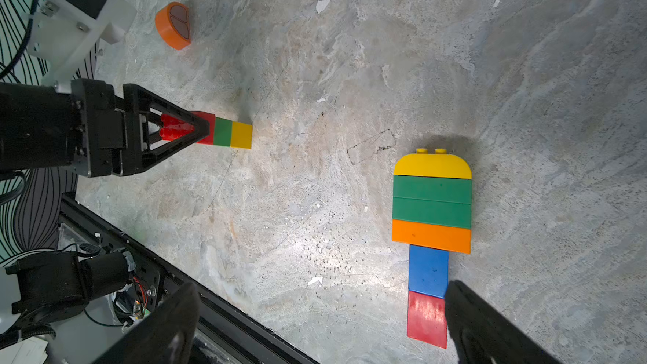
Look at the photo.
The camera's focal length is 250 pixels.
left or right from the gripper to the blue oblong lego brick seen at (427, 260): Right.
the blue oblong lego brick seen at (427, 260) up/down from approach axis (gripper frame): Down: 3.4 inches.
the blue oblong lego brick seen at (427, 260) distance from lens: 8.6 inches.
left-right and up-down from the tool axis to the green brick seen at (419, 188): Right: 3.6 inches, down: 1.5 inches.
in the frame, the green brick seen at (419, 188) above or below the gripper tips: Above.
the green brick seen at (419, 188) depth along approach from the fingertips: 5.0 inches.
